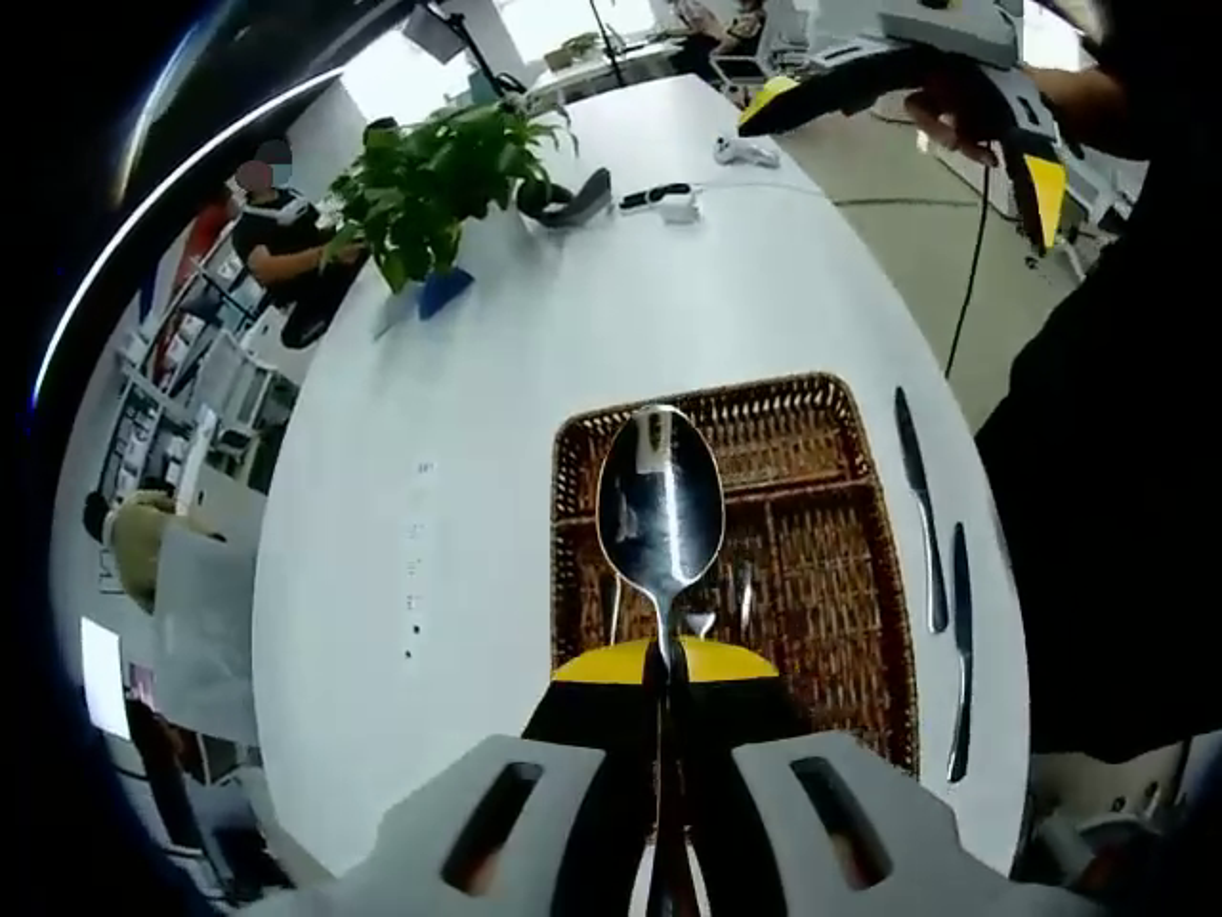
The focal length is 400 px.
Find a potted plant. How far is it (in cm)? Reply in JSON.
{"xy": [430, 176], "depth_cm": 36.3}
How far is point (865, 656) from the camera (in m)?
0.251
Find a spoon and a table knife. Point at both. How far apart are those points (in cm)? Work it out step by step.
Spoon: pixel (659, 511), depth ≈ 12.6 cm
Table knife: pixel (913, 463), depth ≈ 30.1 cm
Difference across the image ≈ 23.0 cm
Depth difference = 30.1 − 12.6 = 17.5 cm
Total distance = √(difference across the image² + depth difference²) = √(23.0² + 17.5²) = 28.9 cm
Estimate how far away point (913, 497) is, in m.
0.290
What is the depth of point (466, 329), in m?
0.543
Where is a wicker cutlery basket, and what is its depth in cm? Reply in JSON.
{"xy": [808, 526], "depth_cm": 30.4}
